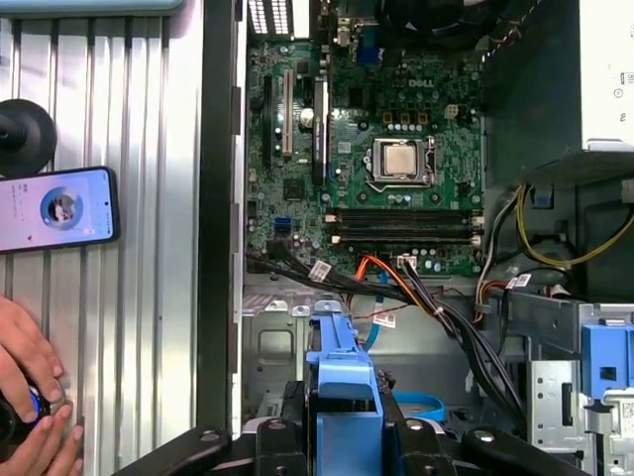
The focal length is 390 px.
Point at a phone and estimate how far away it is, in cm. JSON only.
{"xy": [62, 208], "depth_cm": 40.2}
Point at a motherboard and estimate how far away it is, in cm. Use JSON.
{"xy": [364, 153], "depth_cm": 40.6}
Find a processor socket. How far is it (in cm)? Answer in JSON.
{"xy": [401, 164], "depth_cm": 40.2}
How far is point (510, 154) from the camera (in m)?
0.368
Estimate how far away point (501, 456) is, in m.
0.098
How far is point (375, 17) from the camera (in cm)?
36.3
